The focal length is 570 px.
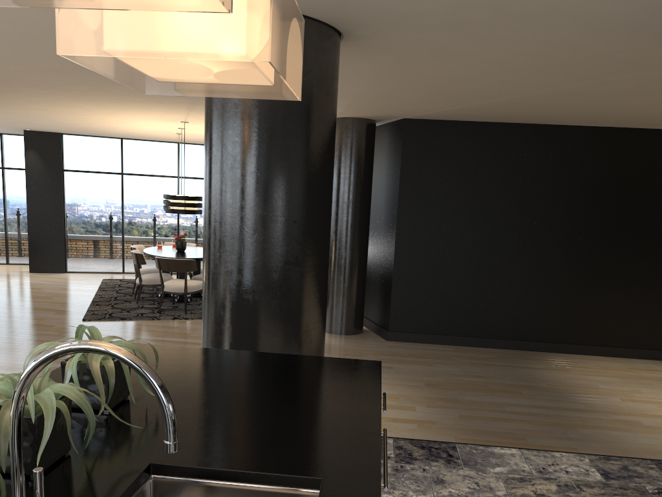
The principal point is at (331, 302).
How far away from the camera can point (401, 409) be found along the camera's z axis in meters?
4.86

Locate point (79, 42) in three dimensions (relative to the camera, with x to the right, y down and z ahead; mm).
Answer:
(-627, -650, 1424)

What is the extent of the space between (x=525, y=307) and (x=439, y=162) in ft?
6.78

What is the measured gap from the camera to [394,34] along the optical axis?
3.49 m

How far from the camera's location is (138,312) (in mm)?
8076

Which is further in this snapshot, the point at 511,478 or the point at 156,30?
the point at 511,478

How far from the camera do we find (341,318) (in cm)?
743

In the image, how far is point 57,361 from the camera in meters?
5.70

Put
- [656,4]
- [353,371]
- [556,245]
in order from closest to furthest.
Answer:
[353,371] < [656,4] < [556,245]

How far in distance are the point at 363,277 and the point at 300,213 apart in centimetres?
405

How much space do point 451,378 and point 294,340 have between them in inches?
108

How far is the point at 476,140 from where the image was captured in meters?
6.78

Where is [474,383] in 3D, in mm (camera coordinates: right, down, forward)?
(1438, 801, 5705)

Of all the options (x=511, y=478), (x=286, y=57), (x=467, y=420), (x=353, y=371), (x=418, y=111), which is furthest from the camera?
(x=418, y=111)

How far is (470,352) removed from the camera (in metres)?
6.93

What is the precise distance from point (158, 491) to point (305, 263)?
2259mm

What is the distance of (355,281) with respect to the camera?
24.2 feet

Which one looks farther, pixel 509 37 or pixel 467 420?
pixel 467 420

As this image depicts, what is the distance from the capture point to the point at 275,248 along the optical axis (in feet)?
11.1

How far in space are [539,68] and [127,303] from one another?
673cm

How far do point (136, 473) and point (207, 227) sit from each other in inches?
87.7

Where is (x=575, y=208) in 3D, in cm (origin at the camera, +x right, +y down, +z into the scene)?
(292, -114, 682)

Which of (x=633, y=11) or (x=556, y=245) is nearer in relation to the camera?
(x=633, y=11)
